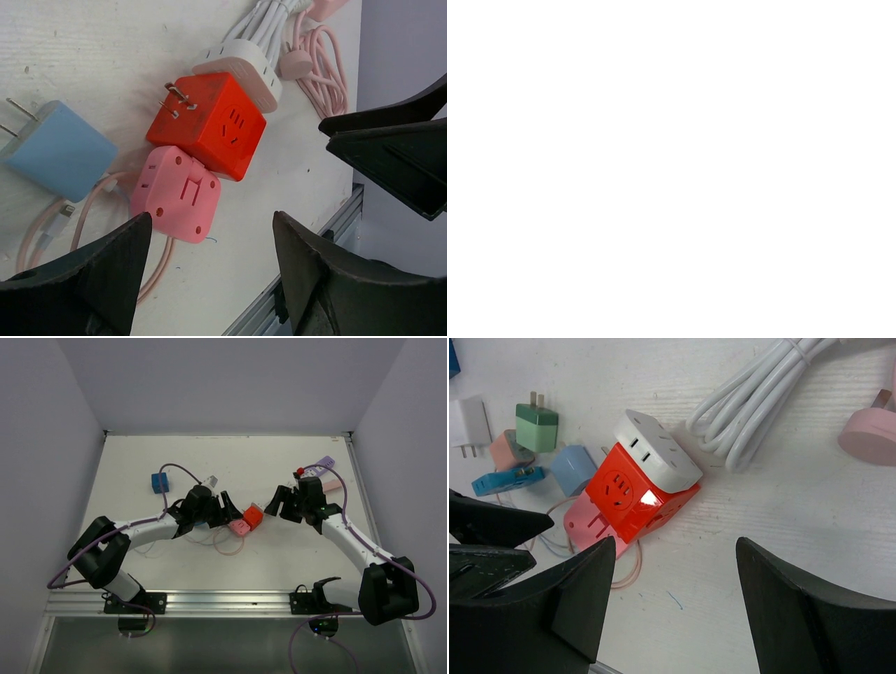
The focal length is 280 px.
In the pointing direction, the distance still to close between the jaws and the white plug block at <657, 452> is 6 cm.
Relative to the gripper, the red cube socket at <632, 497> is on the left.
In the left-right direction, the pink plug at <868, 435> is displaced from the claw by 10 cm right.
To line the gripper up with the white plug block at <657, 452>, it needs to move 1 cm left.
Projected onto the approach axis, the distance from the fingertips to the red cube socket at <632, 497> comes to 5 cm.
